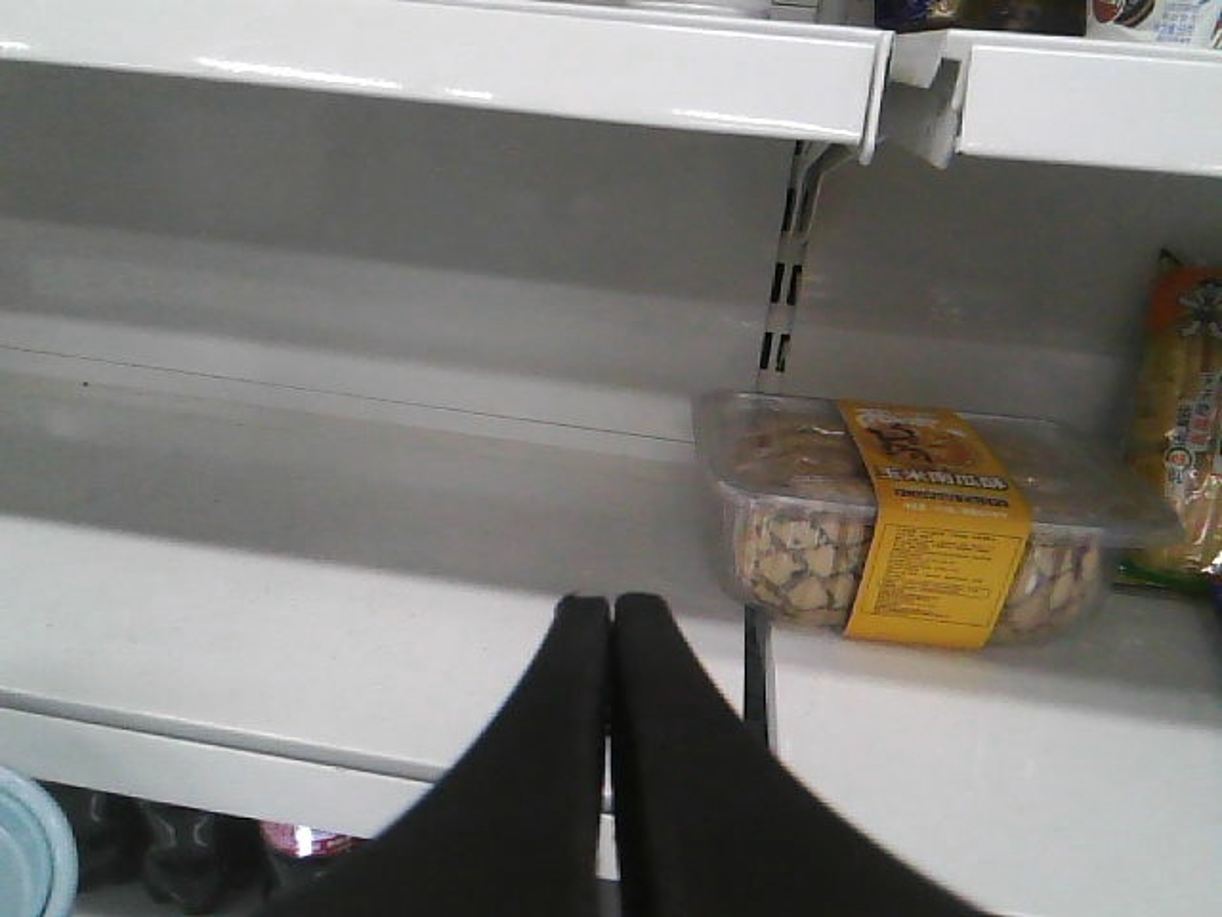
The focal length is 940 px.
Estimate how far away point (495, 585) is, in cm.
52.9
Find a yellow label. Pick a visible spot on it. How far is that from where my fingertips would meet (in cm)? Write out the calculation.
Where the fingertips would meet: at (610, 660), depth ≈ 12.0 cm
Yellow label: at (951, 526), depth ≈ 45.5 cm
Forward = object depth - fingertip depth = 45.5 - 12.0 = 33.5 cm
Right of the fingertips ≈ 16.5 cm
Down from the fingertips ≈ 1.8 cm
Total distance = √(forward² + right² + down²) = √(33.5² + 16.5² + 1.8²) = 37.4 cm
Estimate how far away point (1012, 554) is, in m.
0.459
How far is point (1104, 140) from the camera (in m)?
0.241
